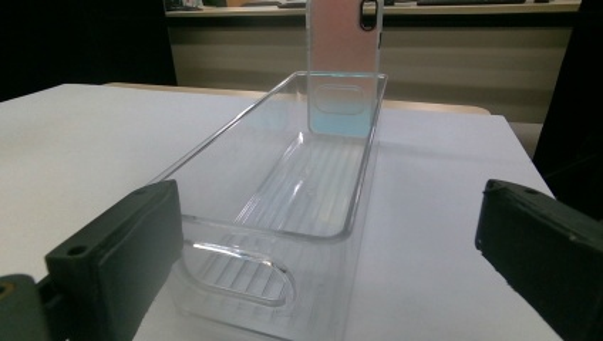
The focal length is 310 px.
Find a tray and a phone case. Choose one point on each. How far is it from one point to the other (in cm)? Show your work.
Tray: pixel (235, 277), depth ≈ 19.2 cm
Phone case: pixel (344, 64), depth ≈ 31.7 cm
Offset across the image ≈ 19.5 cm
Depth offset = 31.7 - 19.2 = 12.5 cm
Distance = √(offset across the image² + depth offset²) = √(19.5² + 12.5²) = 23.2 cm
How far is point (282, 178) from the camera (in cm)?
28.8
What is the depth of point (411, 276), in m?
0.19
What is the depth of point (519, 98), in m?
1.40
